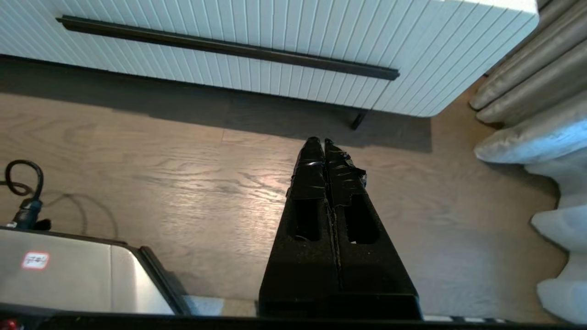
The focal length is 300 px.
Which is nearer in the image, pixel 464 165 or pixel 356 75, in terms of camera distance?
pixel 356 75

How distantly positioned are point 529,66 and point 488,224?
386mm

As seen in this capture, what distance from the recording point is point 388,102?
636mm

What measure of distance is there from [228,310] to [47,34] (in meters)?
0.647

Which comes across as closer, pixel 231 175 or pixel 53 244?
pixel 53 244

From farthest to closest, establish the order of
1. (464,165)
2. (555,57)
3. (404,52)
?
(464,165)
(555,57)
(404,52)

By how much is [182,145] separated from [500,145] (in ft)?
2.592

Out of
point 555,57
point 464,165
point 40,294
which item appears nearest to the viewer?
point 40,294

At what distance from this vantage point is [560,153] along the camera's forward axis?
671 millimetres

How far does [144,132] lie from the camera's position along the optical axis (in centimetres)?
73.3

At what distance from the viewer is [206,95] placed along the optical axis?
0.784m

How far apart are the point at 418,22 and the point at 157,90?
2.117 feet

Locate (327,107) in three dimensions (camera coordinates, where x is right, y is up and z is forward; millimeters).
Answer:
(88, 160, 805)

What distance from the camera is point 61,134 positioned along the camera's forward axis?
708mm

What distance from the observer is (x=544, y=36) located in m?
0.638

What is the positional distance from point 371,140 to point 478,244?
0.363 meters

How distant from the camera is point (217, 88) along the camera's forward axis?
0.792 meters

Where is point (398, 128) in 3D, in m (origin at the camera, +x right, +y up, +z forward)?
(0.281, 0.102, 0.800)

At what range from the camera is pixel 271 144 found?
756 mm

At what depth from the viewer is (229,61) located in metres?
0.563

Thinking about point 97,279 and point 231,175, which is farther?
point 231,175

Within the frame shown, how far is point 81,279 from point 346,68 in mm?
522

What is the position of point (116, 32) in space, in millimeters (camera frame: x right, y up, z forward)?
(-310, 231, 506)
